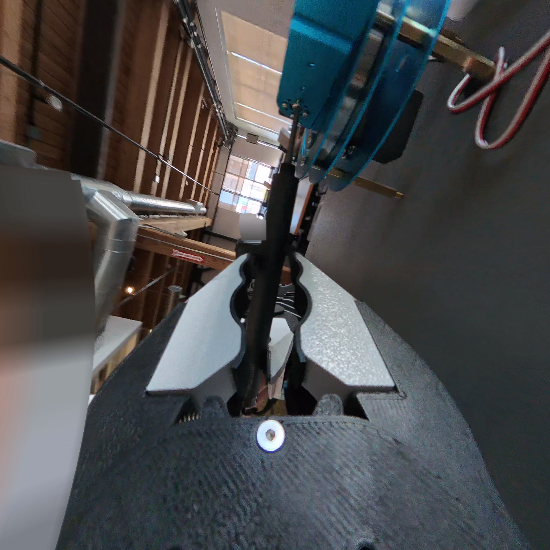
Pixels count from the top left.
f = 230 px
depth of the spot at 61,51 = 92.0 in
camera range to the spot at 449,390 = 3.8 in
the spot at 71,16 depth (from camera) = 92.1 in
